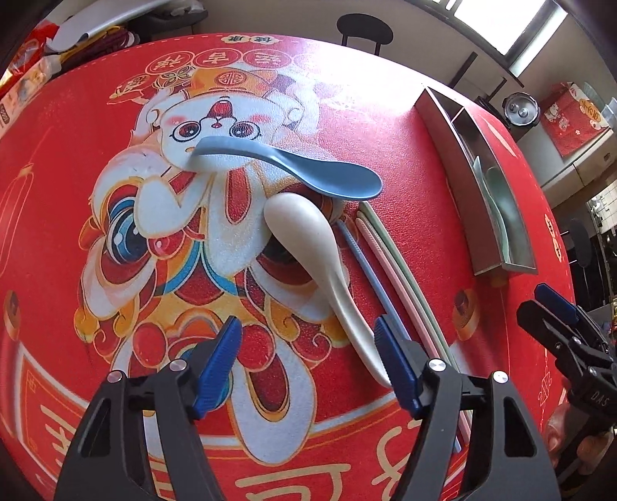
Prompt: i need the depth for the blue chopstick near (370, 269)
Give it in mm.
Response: around 158 mm

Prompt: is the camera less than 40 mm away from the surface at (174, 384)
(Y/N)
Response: N

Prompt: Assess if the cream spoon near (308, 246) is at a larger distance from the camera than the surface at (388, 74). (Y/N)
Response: N

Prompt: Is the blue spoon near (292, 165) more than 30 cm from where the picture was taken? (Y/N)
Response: N

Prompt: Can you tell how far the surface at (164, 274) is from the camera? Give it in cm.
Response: around 13.0 cm

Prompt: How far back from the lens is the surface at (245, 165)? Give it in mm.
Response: around 170 mm

